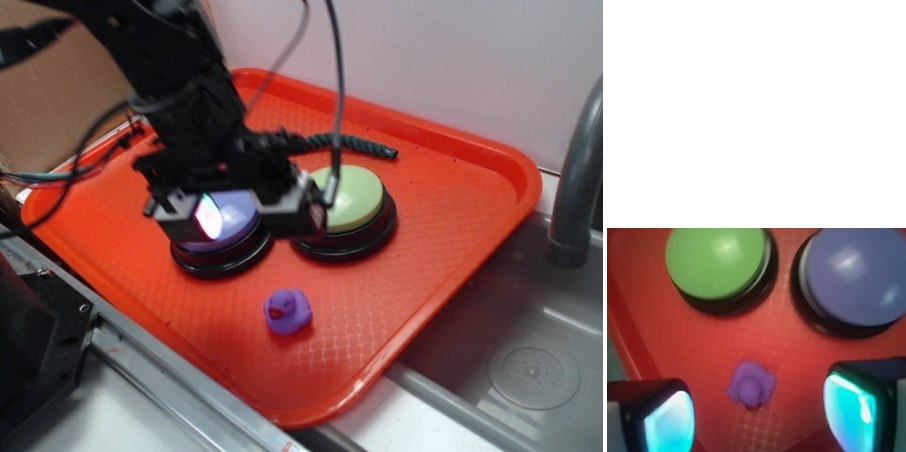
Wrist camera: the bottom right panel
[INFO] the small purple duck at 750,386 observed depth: 4.6 in
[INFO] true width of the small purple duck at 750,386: 1.3 in
